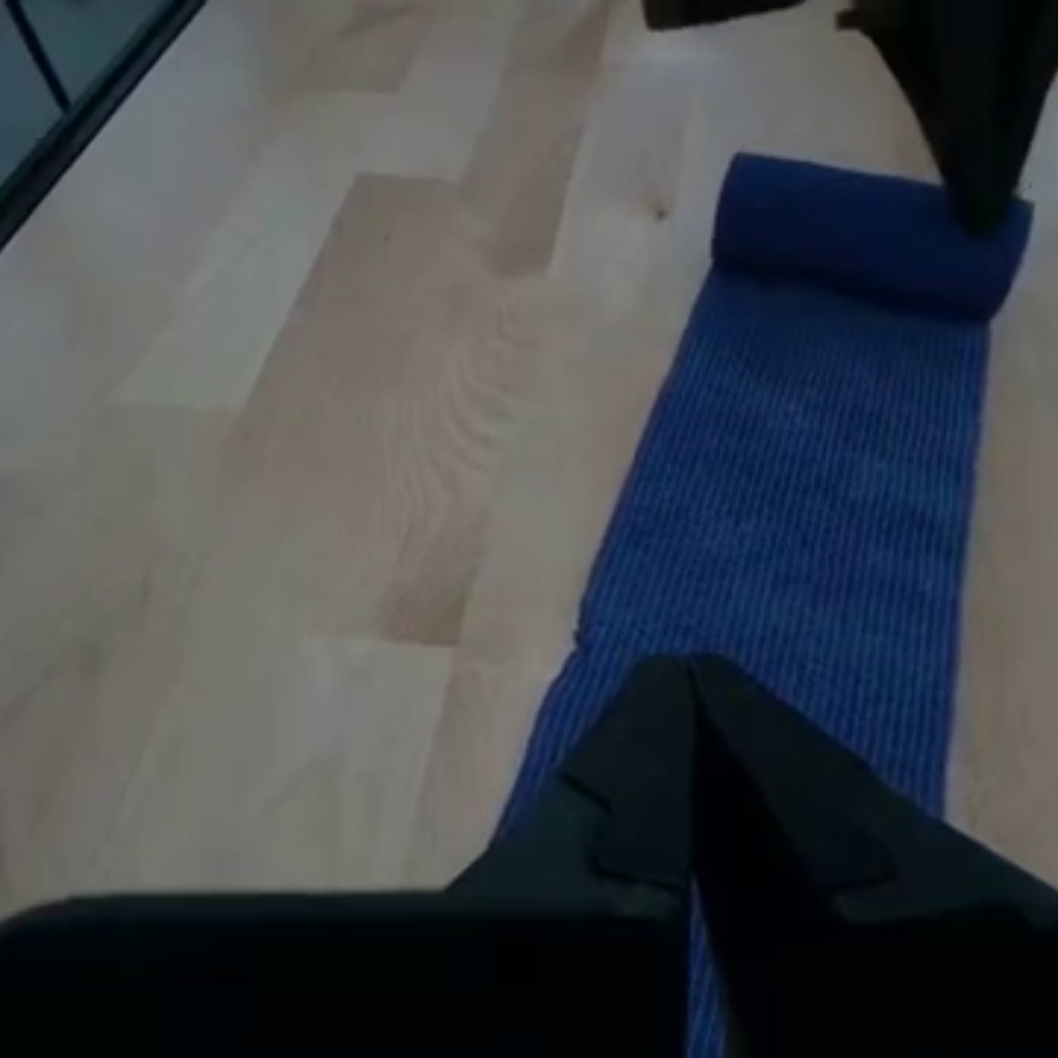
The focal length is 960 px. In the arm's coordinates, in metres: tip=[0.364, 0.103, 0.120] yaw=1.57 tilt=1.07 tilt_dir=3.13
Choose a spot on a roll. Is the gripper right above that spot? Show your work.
Roll: at (956, 260)
Spot straight below the gripper: (640, 999)
Error right in the image ~ 0.108 m
Error up in the image ~ 0.215 m
Image right, in the arm's axes = (cos(yaw), sin(yaw)) = (cos(1.57), sin(1.57)) = (0.001, 1.000)
Image up, in the arm's axes = (-sin(yaw), cos(yaw)) = (-1.000, 0.001)
Move = error right * image right + error up * image up = 0.108 * (0.001, 1.000) + 0.215 * (-1.000, 0.001) = (-0.215, 0.108) m
Target = tip + move = (0.364, 0.103) + (-0.215, 0.108) = (0.149, 0.211) m
Length of the move = sqrt((-0.215)**2 + 0.108**2) = 0.241 m
Lined up (within 0.02 m)? 0.241 >= 0.02, so no
